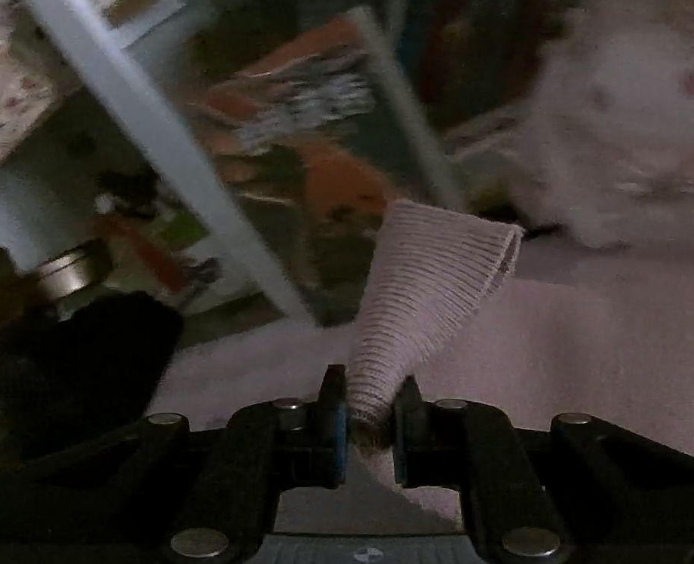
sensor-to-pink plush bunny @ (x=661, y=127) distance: 28.6 centimeters
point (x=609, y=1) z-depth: 28.4 centimeters
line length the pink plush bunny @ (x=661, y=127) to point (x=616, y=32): 6.3 centimeters
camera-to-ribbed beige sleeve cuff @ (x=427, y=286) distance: 13.1 centimeters
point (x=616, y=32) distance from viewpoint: 27.9 centimeters
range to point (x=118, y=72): 39.6 centimeters
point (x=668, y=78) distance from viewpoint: 26.9 centimeters
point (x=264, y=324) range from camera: 56.1 centimeters
